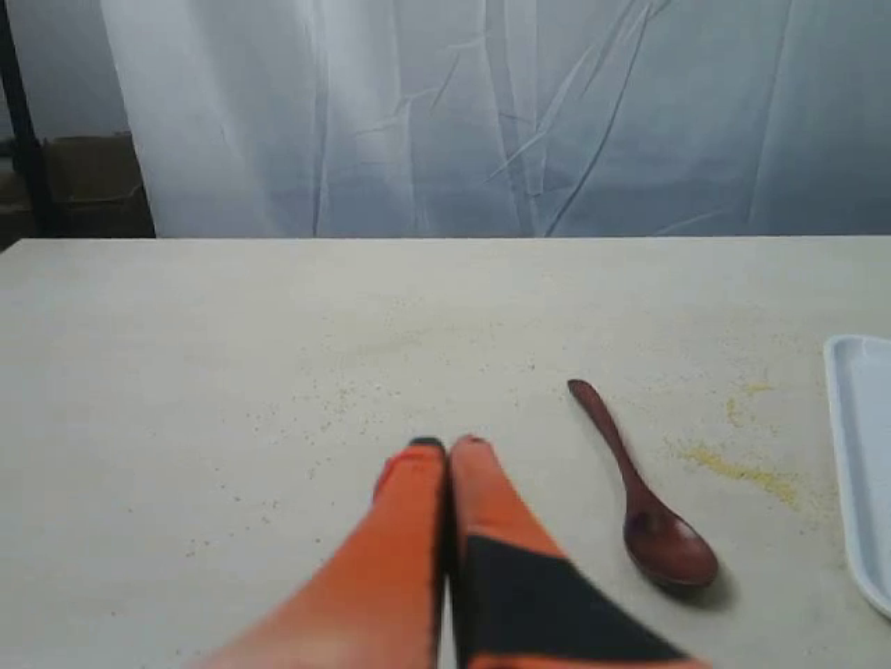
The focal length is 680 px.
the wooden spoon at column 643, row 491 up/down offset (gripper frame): down: 6.0 inches
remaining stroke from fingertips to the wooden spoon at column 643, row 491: 8.3 inches
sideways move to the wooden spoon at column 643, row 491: right: 4.2 inches
